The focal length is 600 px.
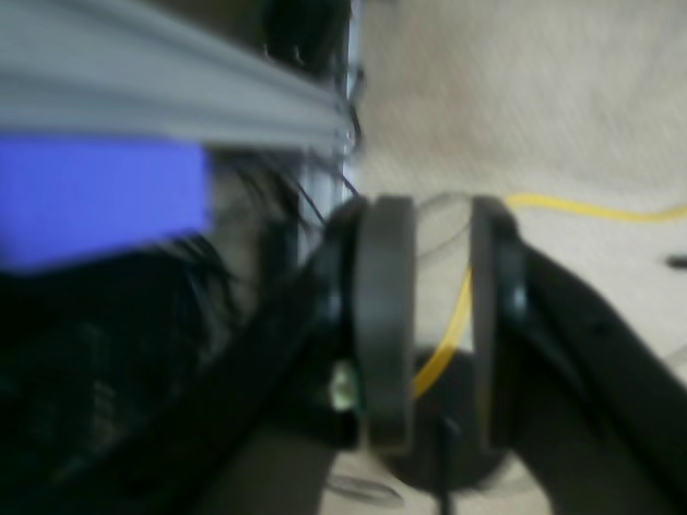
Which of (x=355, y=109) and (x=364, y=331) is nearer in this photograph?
(x=364, y=331)

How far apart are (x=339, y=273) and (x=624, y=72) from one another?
780 mm

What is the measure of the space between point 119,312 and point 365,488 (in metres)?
0.46

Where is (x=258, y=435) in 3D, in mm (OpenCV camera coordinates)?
(-9, 20, 69)

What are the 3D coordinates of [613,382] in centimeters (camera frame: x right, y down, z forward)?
(3.2, 1.5, 6.7)

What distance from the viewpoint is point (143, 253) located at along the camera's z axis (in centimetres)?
82.2

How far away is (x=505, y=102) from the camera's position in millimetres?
771

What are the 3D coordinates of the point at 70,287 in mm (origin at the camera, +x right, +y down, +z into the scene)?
(-273, 31, 662)

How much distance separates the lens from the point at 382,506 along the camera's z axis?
909mm

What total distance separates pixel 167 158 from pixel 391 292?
21.0 centimetres

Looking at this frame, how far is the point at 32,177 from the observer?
209 mm

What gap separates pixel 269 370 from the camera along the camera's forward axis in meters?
0.08

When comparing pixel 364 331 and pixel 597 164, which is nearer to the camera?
pixel 364 331

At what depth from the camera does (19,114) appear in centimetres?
21.7

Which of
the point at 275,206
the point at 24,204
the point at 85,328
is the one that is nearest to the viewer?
the point at 24,204

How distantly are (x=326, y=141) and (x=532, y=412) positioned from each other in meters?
0.60

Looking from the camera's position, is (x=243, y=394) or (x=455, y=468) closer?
(x=243, y=394)

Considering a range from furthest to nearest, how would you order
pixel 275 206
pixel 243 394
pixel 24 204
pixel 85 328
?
pixel 275 206 → pixel 85 328 → pixel 24 204 → pixel 243 394

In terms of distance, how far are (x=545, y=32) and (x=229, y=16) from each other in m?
0.41

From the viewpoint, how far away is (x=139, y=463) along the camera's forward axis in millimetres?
65

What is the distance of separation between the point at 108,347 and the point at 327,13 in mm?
445

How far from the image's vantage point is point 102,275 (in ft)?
2.35

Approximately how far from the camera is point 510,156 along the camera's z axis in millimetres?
782
